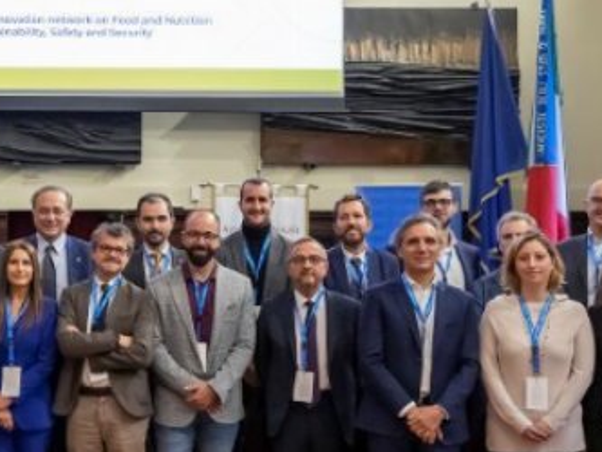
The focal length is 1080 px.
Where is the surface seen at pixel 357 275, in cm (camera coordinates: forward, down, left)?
(451, 20, -22)

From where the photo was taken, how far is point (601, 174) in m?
7.41

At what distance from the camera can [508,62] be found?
23.7 feet

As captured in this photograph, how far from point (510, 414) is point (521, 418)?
0.12 feet

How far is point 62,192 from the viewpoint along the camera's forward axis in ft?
14.5

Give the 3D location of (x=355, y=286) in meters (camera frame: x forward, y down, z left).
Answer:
(4.49, 0.25, -0.22)

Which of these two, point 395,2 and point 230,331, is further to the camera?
point 395,2

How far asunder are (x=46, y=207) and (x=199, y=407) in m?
1.06

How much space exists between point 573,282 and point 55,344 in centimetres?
208

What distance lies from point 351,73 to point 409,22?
0.51 meters

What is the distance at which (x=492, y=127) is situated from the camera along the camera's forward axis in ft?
22.6

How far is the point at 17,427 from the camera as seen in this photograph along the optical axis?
392 centimetres

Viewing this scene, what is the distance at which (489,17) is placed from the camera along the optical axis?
7.01 meters

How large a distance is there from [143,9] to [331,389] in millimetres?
3439

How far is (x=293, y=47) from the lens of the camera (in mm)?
6791

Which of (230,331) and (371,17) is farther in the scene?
(371,17)

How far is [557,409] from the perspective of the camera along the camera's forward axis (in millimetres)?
3808

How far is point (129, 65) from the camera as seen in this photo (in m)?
6.65

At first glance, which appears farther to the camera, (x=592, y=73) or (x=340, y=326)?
(x=592, y=73)

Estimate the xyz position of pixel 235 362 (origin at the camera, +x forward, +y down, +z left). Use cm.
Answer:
(402, 51, 24)

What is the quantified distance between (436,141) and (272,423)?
3.52 metres
